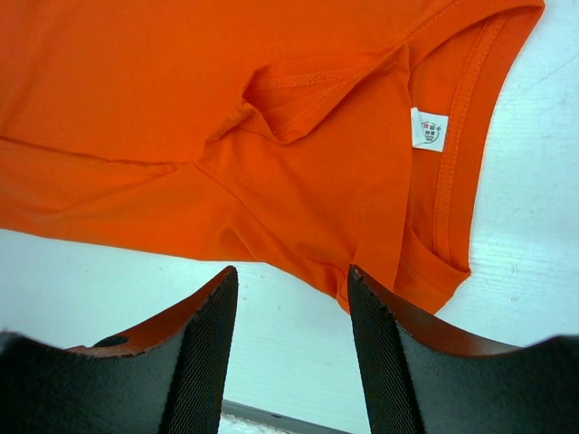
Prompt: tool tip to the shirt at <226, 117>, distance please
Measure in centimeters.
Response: 18.4 centimeters

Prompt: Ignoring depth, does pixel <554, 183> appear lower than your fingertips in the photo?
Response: no

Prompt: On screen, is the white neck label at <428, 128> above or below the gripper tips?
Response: above

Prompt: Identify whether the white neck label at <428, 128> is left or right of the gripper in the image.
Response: right

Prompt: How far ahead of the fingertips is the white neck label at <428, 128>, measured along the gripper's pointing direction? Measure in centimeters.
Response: 13.2 centimeters

